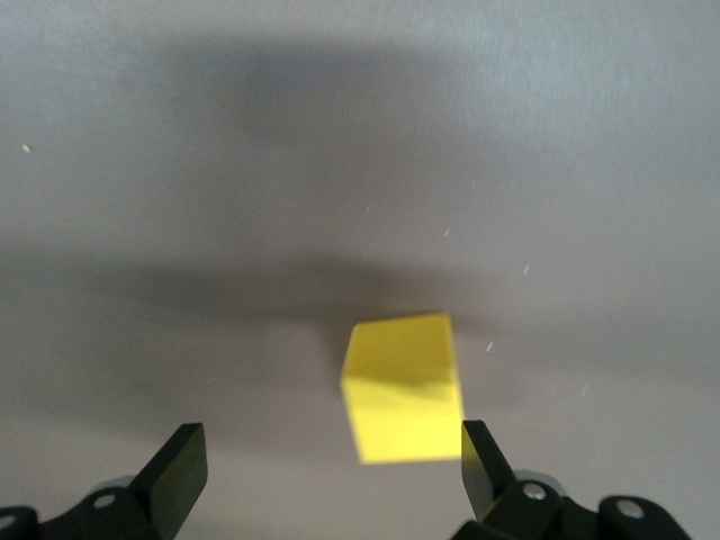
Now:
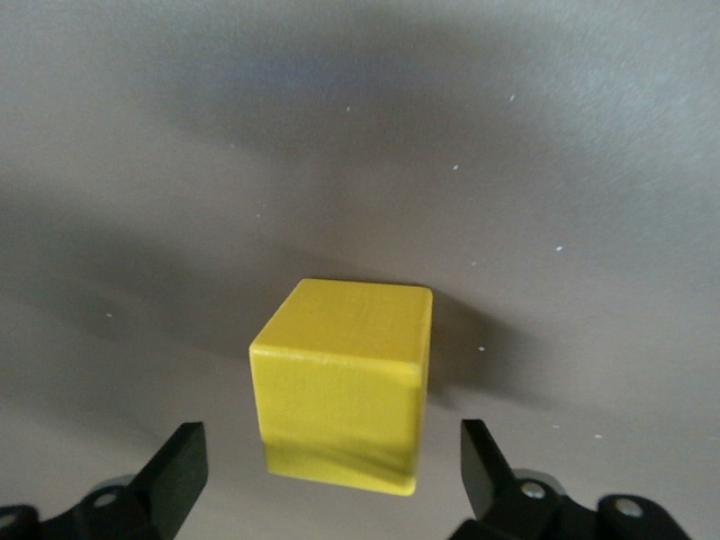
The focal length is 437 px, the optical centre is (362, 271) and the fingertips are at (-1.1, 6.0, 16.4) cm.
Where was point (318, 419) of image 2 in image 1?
[394, 418]
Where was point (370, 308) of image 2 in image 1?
[410, 336]
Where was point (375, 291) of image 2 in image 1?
[409, 323]
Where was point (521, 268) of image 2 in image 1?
[504, 288]
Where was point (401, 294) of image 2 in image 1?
[428, 320]
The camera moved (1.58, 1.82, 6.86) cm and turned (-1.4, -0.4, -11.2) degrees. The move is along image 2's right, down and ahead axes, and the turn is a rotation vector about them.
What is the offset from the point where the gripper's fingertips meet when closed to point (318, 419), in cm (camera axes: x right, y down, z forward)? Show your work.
Match in image 1: (394, 418)
Lens distortion: small
Without the rotation = (394, 418) rotated by (1.4, 0.4, 11.2) degrees = (369, 410)
Parallax in x = 369 - 318 = 51 px
Pixels from centre = 369 - 362 = 7 px
Depth = (focal length * move right - pixels from centre * move ahead) / parallax = (437 * 1.58 - 7 * 6.86) / 51 = (690.46 - 48.02) / 51 = 642.44 / 51 = 12.6 cm
Right of the camera = (x - centre x) * depth / focal length = (318 - 362) * 12.6 / 437 = -1.3 cm
Down from the camera = (y - centre y) * depth / focal length = (419 - 271) * 12.6 / 437 = 4.3 cm
Offset = (right, down, depth) - fingertips = (-1.3, 4.3, 12.6) - (-1.1, 6.0, 16.4) = (-0.2, -1.7, -3.8) cm
Between the fingers? no
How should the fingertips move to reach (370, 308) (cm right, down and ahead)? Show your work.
Match in image 1: (410, 336)
Lens distortion: small
Without the rotation = (410, 336) rotated by (1.4, 0.4, 11.2) degrees = (400, 334)
Parallax in x = 400 - 370 = 30 px
Pixels from centre = 400 - 362 = 38 px
Depth = (focal length * move right - pixels from centre * move ahead) / parallax = (437 * 1.58 - 38 * 6.86) / 30 = (690.46 - 260.68) / 30 = 429.78 / 30 = 14.3 cm
Right of the camera = (x - centre x) * depth / focal length = (370 - 362) * 14.3 / 437 = 0.3 cm
Down from the camera = (y - centre y) * depth / focal length = (308 - 271) * 14.3 / 437 = 1.2 cm
Offset = (right, down, depth) - fingertips = (0.3, 1.2, 14.3) - (-1.1, 6.0, 16.4) = (1.4, -4.8, -2.1) cm
Between the fingers? no
